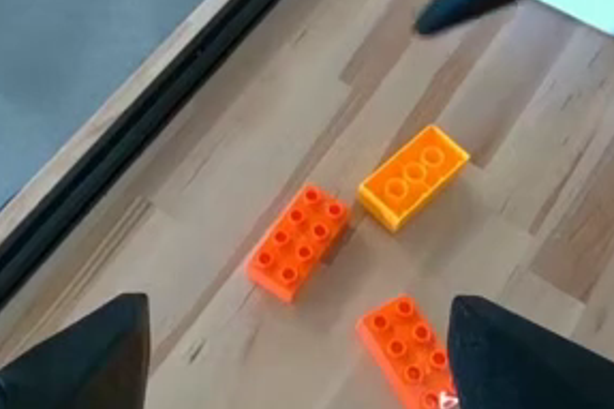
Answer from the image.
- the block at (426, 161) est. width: 3.2 centimeters.
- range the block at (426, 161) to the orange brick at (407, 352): 11.7 centimeters.
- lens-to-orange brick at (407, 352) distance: 37.1 centimeters.
